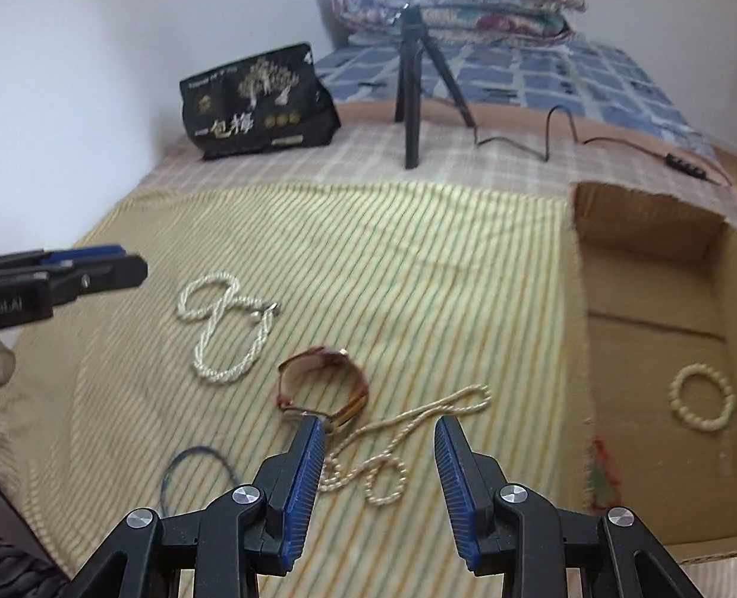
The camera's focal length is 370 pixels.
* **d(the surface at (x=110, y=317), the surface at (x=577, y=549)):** 43.2cm
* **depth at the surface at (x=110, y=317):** 33.2cm
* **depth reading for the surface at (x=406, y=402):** 22.4cm
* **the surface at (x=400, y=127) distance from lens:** 47.0cm
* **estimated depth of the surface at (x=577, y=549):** 5.6cm
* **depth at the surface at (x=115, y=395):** 26.9cm
